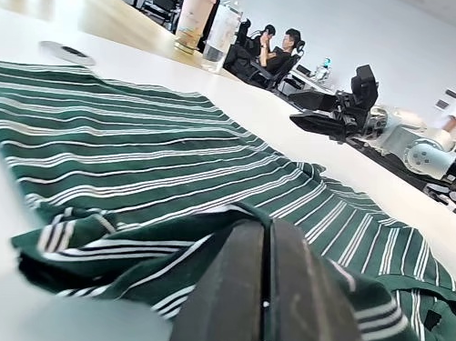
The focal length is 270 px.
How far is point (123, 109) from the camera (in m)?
0.29
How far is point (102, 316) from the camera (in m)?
0.13
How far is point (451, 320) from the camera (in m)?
0.24
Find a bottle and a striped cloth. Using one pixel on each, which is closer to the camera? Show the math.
Bottle: at (227, 22), depth ≈ 69.5 cm
Striped cloth: at (134, 174), depth ≈ 20.8 cm
Depths: 20.8 < 69.5
Closer: striped cloth
